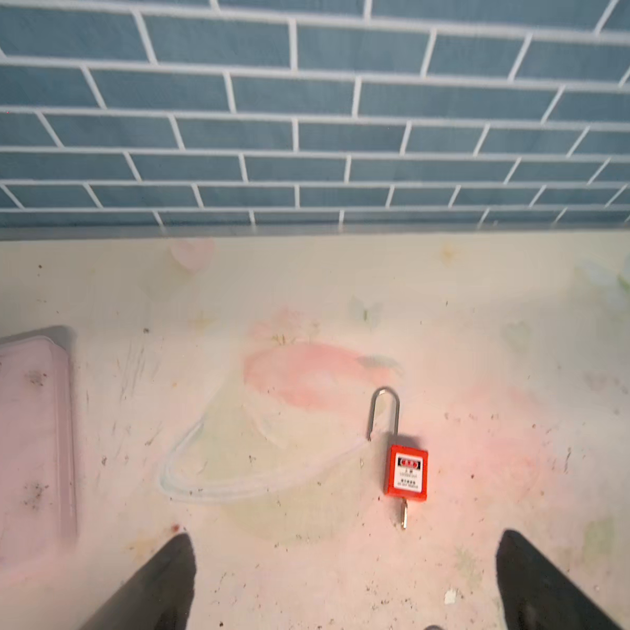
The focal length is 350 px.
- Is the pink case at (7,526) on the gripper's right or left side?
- Left.
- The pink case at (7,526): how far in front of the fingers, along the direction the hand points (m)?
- About 0.143 metres.
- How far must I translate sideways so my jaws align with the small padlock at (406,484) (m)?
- Right: 0.066 metres.
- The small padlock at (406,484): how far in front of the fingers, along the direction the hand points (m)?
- About 0.188 metres.
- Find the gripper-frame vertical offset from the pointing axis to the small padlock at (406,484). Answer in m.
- Down: 0.180 metres.
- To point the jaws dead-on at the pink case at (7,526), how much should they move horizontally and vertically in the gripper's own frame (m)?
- Left: 0.278 metres, down: 0.171 metres.
